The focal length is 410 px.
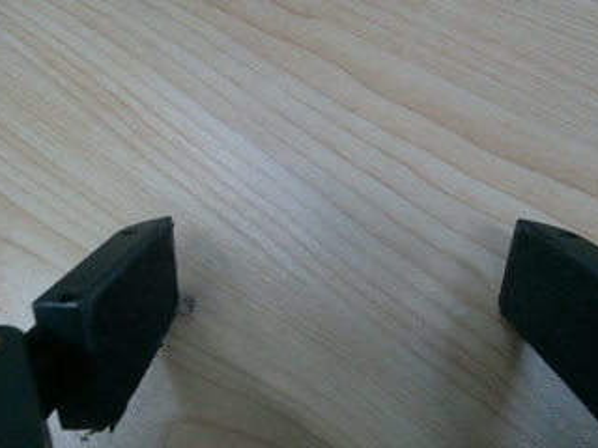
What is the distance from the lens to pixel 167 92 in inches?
5.32

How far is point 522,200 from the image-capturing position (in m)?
0.12

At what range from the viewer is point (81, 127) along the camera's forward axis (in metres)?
0.13

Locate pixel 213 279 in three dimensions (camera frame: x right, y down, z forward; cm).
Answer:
(-2.2, 1.4, 10.5)

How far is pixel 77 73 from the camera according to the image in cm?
14.0

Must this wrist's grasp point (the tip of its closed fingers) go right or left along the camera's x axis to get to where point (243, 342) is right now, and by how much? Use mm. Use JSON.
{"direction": "left", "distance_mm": 22}

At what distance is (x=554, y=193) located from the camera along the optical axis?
116mm

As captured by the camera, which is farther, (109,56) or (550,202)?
(109,56)

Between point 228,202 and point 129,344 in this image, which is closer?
point 129,344

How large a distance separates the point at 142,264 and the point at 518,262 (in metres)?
0.07

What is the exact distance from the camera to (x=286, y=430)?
8.9 cm

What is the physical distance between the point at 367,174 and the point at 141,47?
9.5 cm

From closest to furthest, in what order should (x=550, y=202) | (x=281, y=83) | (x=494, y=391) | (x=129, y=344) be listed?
(x=129, y=344) < (x=494, y=391) < (x=550, y=202) < (x=281, y=83)

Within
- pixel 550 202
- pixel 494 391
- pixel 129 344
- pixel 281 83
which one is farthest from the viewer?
pixel 281 83

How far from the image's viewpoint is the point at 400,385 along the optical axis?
0.09 m

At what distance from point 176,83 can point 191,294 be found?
7.5 cm

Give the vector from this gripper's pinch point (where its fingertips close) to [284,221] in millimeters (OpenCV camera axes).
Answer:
(-13, -7, 0)

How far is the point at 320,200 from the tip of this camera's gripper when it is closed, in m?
0.01

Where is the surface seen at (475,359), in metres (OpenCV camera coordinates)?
(0.042, 0.032, 0.095)

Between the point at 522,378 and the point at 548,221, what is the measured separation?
0.04 meters

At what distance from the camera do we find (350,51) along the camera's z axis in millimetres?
143

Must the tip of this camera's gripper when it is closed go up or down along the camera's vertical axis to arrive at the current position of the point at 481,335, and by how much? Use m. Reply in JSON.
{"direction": "down", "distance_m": 0.020}

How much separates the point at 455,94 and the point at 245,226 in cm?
8.2

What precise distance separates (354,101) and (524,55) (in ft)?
0.21

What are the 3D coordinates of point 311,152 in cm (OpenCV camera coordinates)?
(0.4, -2.2, 12.3)

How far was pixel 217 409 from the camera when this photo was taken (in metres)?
0.09

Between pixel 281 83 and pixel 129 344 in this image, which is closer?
pixel 129 344
